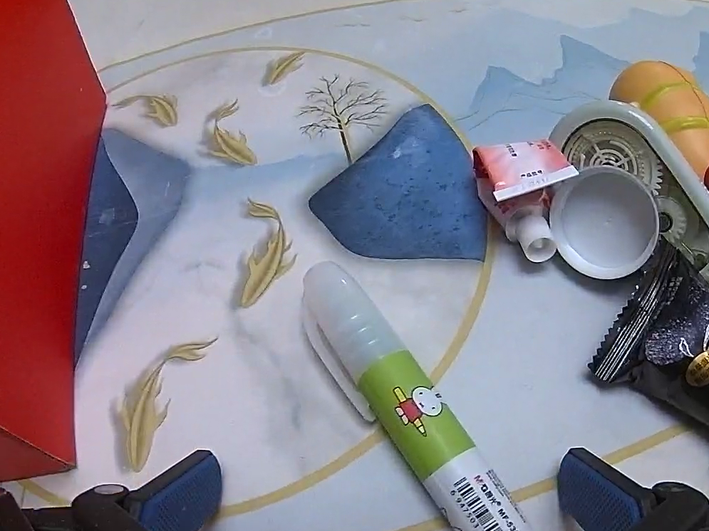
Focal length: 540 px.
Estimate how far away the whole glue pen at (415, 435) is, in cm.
14.7
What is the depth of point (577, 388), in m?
0.168
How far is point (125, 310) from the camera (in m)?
0.182
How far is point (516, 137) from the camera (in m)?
0.226
